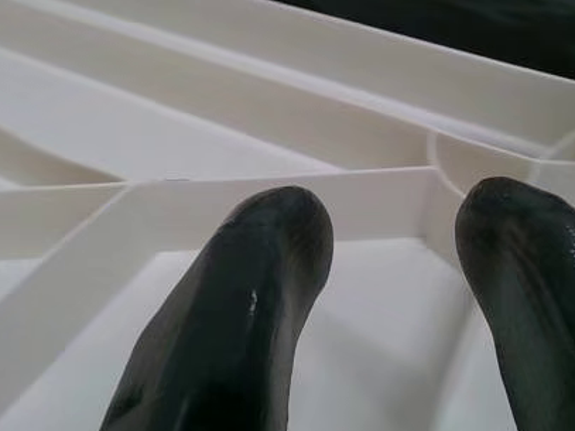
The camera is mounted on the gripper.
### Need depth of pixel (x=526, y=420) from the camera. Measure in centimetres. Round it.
7 centimetres.

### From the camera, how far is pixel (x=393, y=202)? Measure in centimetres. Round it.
The camera is 18 centimetres from pixel (x=393, y=202).

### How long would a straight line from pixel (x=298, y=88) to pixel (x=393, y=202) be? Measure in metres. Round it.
Just about 0.07 metres.

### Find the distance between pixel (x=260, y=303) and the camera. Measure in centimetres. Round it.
It's 7 centimetres away.

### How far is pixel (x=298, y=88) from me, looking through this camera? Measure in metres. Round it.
It's 0.22 metres away.

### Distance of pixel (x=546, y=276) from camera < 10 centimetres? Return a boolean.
True

